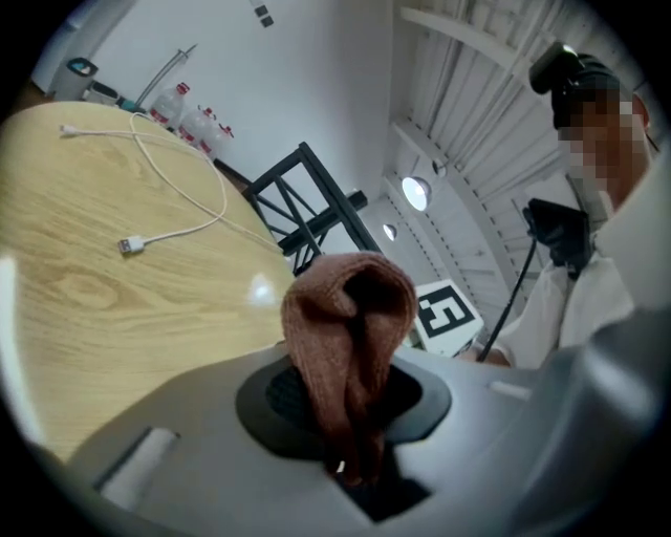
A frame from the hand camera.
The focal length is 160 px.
The distance from the camera to the spot at (x=442, y=221) exceeds that to the spot at (x=453, y=315) by 2.7 m.
The spot at (x=442, y=221) and the spot at (x=207, y=287) sit about 3.6 m from each other.
Of the spot at (x=207, y=287) and the spot at (x=341, y=151), the one nearer the lens is the spot at (x=207, y=287).
The camera sees the spot at (x=253, y=128) at a depth of 1.3 m.
The range from the camera to the spot at (x=438, y=240) is 3.2 m.
The 3D distance between the spot at (x=253, y=128) and the spot at (x=453, y=315) comes to 2.1 m.
